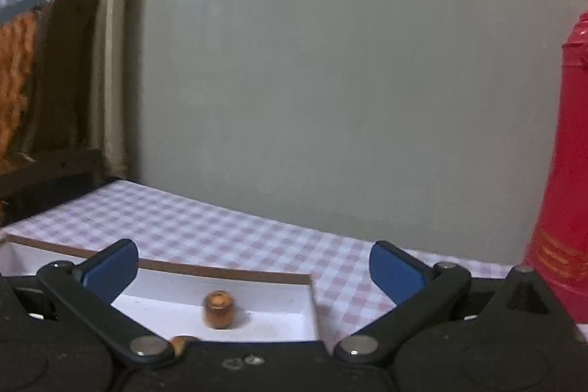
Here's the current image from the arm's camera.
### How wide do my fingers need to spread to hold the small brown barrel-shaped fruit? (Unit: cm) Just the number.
2.9

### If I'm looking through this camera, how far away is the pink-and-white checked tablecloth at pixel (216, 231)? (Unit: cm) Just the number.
48.8

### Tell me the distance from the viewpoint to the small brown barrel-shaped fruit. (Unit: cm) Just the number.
28.5

